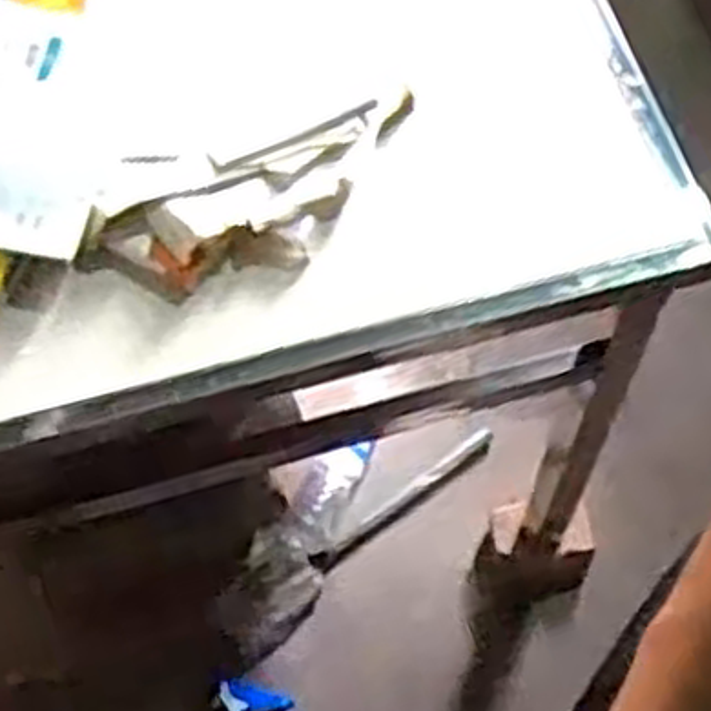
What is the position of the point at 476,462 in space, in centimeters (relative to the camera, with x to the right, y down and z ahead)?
(14.0, 12.4, 143.2)

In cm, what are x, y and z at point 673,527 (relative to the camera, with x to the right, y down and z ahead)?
(37.0, 20.0, 143.1)

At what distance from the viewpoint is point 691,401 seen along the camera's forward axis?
1452 millimetres

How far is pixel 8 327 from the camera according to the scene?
83.9cm

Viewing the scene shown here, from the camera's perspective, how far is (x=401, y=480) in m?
1.422

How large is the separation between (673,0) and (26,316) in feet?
4.400

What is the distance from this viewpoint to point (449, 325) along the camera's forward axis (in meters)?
0.853

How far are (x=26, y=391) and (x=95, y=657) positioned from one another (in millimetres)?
522

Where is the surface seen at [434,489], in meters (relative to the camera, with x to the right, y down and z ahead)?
(0.091, 0.155, 1.426)

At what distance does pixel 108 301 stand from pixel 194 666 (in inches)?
22.86

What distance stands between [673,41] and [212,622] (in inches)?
44.61

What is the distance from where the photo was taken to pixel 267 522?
1.382m

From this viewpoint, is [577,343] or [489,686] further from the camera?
[489,686]

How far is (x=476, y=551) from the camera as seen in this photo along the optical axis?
1.388 meters

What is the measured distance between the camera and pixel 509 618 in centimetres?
135.1

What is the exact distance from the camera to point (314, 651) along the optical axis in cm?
133.7

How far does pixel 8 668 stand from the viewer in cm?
120.6

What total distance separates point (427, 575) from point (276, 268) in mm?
611

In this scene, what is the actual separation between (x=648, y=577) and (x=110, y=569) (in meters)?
0.597
